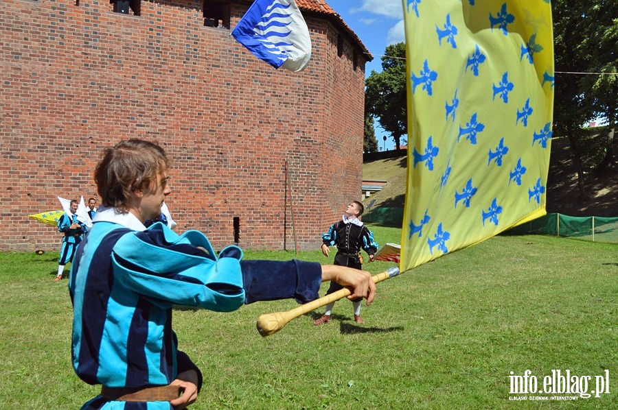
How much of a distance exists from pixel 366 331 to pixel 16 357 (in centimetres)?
451

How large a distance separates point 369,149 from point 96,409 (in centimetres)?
7457

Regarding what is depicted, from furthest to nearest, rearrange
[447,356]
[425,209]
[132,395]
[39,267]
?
[39,267]
[447,356]
[425,209]
[132,395]

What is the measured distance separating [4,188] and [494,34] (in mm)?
13835

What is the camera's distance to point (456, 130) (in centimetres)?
302

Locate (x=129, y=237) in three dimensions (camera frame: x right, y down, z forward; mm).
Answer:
(-626, 114, 1802)

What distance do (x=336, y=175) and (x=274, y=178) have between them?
3.10 metres

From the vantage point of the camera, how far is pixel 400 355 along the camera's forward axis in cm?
622

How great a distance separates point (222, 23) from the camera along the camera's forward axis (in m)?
15.9

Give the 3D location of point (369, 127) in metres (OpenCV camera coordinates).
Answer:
(8.49, -11.01, 73.00)

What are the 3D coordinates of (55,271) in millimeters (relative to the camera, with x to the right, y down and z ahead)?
(-6079, 1588, 12383)

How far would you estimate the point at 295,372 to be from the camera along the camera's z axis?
18.7 ft

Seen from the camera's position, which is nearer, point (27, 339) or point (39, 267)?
point (27, 339)

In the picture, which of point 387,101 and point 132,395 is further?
point 387,101

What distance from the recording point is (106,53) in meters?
14.3

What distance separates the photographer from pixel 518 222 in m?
3.46

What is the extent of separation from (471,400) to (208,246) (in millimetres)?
3891

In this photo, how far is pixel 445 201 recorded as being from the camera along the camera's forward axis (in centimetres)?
307

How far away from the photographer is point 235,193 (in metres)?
15.8

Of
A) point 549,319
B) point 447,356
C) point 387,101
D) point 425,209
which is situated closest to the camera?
point 425,209

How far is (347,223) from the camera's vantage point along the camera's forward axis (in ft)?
28.5

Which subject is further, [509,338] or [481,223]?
[509,338]

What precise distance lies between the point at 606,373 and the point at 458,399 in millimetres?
1819
